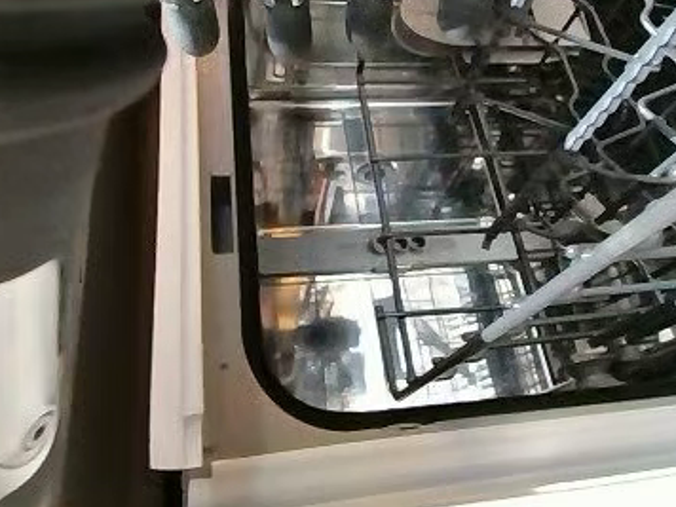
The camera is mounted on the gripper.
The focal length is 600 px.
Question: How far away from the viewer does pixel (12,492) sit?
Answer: ~8.2 cm.

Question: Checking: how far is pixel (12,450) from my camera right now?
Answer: ~7.6 cm.

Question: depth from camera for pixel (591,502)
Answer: ~16.6 cm.

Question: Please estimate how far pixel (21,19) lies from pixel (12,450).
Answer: ~5.5 cm.

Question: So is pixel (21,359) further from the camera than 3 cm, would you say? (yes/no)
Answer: Yes.

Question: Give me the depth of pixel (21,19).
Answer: ~4.7 cm.

